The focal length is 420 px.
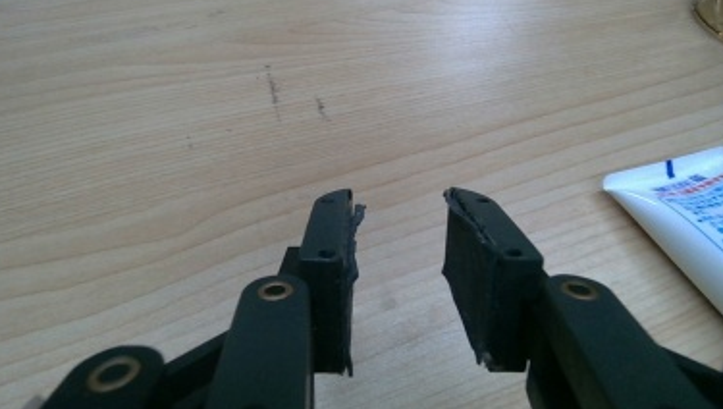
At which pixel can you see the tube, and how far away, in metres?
[710,230], 0.148 metres

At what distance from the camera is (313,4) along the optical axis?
0.25 metres

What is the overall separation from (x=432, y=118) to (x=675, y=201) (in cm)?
10.4

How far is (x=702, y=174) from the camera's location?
17.7 cm

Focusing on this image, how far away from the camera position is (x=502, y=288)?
77 mm

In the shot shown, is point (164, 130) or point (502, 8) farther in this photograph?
point (502, 8)

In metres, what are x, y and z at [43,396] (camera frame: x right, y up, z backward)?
(-0.105, -0.063, -0.136)

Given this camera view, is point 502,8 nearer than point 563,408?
No

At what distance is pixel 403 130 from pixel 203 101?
10.0 centimetres

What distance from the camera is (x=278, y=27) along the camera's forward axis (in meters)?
0.24

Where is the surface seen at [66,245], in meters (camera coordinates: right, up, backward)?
(-0.118, -0.017, -0.165)

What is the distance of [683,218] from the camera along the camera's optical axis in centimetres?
15.4

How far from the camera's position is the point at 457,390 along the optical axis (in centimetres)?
13.8

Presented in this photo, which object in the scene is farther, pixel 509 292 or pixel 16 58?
pixel 16 58

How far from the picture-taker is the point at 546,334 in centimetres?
7.2

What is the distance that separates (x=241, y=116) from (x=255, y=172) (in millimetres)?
35

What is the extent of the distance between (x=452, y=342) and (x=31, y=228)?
0.17 m

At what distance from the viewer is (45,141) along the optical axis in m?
0.19
